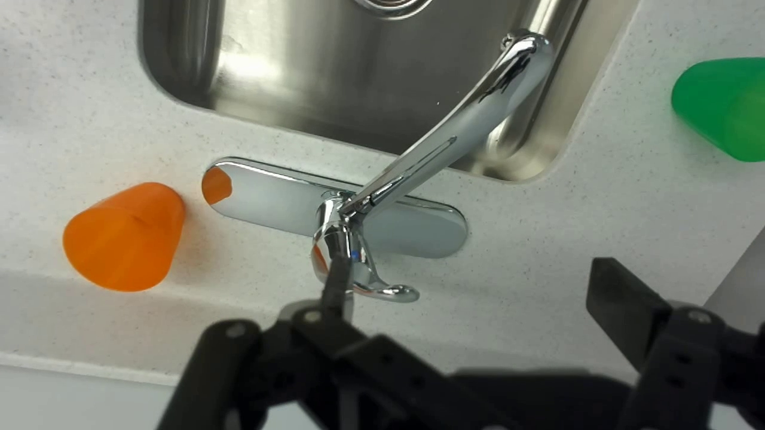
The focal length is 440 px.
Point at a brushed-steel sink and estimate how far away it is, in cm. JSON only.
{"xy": [370, 78], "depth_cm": 52.4}
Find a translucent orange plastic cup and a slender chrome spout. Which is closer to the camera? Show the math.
Translucent orange plastic cup: pixel (128, 235), depth: about 40.1 cm
Slender chrome spout: pixel (442, 143), depth: about 27.0 cm
Comparison: 27.0 < 40.1
Closer to the camera: slender chrome spout
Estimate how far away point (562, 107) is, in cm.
45.6
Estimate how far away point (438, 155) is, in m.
0.278
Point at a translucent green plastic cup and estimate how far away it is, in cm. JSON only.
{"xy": [720, 107], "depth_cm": 33.5}
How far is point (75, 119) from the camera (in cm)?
37.3
